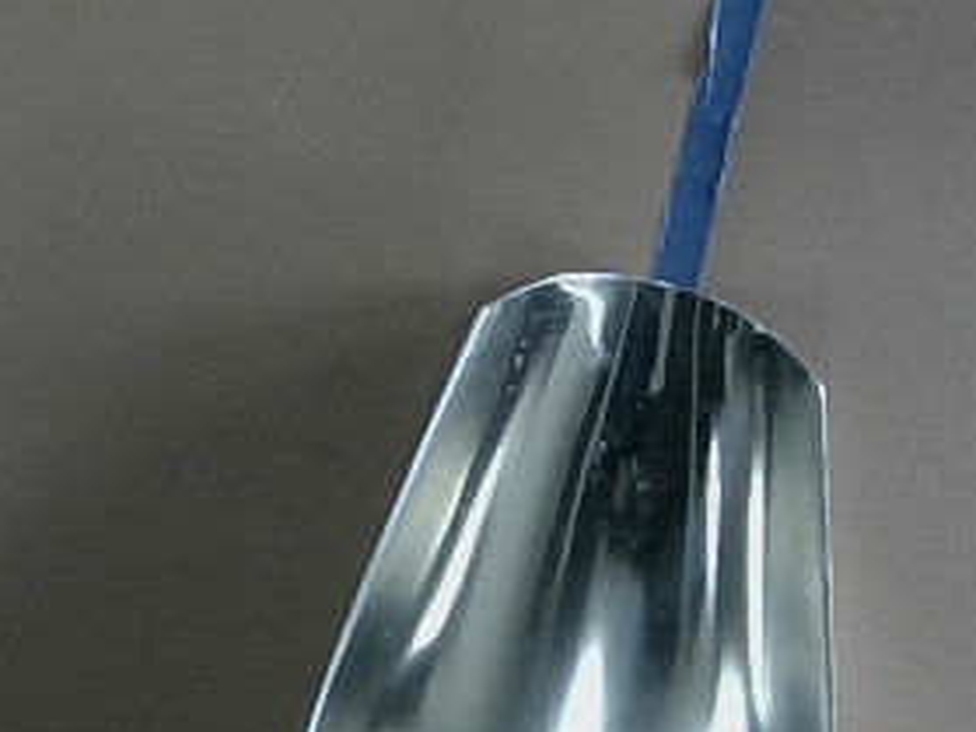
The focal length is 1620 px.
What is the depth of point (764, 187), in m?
0.339
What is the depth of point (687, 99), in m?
0.339
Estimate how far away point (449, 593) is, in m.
0.313
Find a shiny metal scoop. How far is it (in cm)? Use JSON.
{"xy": [575, 719], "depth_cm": 31.5}
